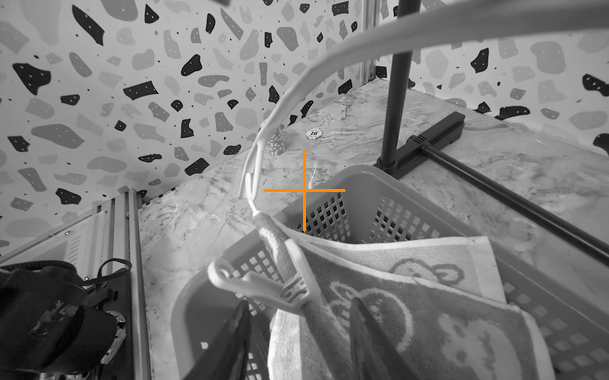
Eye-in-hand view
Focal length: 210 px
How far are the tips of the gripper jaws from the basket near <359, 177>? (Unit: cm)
about 19.8 centimetres
